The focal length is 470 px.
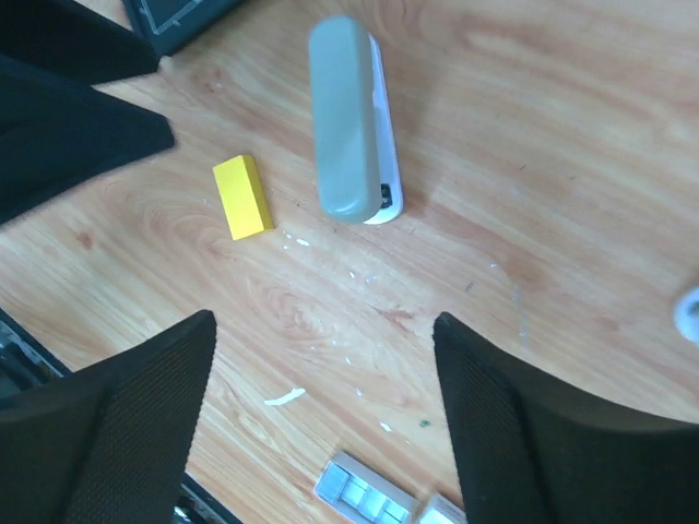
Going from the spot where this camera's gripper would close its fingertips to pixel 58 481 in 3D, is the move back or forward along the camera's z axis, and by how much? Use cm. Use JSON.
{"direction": "back", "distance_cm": 8.2}

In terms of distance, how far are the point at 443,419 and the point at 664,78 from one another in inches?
8.17

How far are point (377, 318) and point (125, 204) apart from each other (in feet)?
0.700

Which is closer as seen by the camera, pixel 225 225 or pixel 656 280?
pixel 656 280

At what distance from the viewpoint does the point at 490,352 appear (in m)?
0.108

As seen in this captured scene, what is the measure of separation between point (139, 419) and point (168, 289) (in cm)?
26.9

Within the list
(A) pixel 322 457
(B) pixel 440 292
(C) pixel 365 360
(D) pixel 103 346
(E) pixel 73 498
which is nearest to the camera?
(E) pixel 73 498

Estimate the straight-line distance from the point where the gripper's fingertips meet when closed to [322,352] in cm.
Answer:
15.8

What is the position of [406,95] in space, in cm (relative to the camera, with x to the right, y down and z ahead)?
(3.2, -9.3, 26.1)

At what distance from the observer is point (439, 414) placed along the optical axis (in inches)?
10.91

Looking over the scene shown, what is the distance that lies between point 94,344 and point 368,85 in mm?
310

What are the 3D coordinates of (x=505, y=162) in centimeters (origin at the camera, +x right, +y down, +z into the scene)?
(8.1, -5.2, 24.6)

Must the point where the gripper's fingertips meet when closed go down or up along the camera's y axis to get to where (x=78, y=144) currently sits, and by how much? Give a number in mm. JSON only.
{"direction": "up", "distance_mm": 54}

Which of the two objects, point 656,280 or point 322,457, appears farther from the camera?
point 322,457

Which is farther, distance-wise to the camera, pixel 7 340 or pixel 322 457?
pixel 7 340

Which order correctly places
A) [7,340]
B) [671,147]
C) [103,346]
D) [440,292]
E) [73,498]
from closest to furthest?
[73,498]
[671,147]
[440,292]
[103,346]
[7,340]

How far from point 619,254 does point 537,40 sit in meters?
0.113

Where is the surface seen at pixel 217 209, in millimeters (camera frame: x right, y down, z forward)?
(-90, -36, 320)

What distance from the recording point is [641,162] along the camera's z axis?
0.223 meters

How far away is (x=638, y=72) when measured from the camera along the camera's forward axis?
21.9 cm

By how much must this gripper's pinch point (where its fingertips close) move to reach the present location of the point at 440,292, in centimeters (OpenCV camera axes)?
(6.0, -0.2, 11.9)

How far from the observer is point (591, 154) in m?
0.230

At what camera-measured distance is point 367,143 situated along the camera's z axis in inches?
8.93

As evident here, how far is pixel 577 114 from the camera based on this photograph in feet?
0.756

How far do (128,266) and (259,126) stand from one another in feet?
0.514

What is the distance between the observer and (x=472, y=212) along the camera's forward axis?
256 mm

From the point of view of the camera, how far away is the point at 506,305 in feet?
0.837
